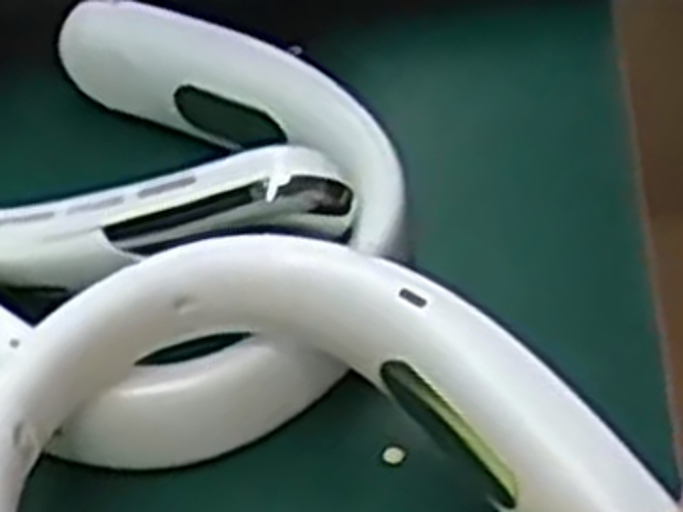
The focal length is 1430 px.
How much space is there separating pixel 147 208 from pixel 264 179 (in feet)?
0.139

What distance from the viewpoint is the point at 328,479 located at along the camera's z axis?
497 mm

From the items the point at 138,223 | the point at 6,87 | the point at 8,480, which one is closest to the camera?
the point at 8,480

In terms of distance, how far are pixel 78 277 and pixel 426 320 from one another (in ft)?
0.457

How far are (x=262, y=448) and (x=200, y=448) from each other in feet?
0.070

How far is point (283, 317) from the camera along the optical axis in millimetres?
453

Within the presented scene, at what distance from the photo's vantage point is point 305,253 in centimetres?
44.1

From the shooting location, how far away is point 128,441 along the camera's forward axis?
0.487 meters

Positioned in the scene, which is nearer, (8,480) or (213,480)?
(8,480)

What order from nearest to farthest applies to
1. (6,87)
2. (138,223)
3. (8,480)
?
(8,480) → (138,223) → (6,87)

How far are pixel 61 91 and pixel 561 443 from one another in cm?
30.9

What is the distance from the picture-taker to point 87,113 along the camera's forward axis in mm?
630

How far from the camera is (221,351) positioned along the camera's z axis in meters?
0.473

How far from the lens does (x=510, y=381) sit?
428 millimetres

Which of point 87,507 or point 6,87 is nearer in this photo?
point 87,507

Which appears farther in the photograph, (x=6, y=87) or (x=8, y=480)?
(x=6, y=87)

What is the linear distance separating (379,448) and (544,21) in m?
0.272

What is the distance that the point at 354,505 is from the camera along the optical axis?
1.629ft

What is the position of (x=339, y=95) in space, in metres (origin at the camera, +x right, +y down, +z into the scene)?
(-0.001, -0.063, 0.560)

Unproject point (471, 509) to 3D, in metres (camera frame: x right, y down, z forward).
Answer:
(0.044, 0.086, 0.486)

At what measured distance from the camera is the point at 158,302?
0.443m

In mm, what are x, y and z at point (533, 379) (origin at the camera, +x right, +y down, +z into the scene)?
(57, 37, 427)

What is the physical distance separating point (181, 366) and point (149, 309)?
0.038 meters
